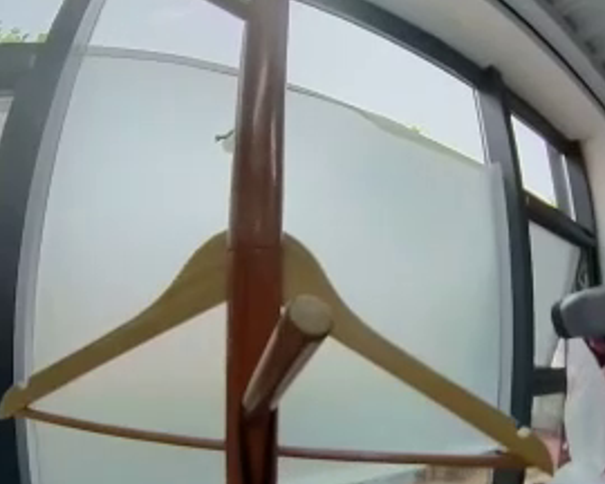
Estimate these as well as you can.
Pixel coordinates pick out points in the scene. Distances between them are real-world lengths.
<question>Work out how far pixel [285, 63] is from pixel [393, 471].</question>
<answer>Straight line: 109.7 cm.</answer>
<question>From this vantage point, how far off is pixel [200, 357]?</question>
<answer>The depth is 78.2 cm.</answer>
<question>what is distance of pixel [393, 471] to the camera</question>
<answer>It's about 88.4 cm away.</answer>
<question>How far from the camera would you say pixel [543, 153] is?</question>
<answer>Roughly 195.8 cm.</answer>
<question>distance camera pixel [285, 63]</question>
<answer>Close to 25.4 cm.</answer>
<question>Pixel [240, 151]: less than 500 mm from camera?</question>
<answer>yes</answer>
